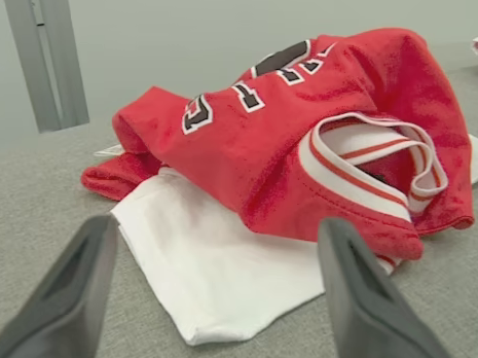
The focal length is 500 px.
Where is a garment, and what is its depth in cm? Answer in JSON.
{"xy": [259, 135], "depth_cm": 26.4}
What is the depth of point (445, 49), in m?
0.622
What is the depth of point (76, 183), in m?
0.359
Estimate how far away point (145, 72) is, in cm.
78.9
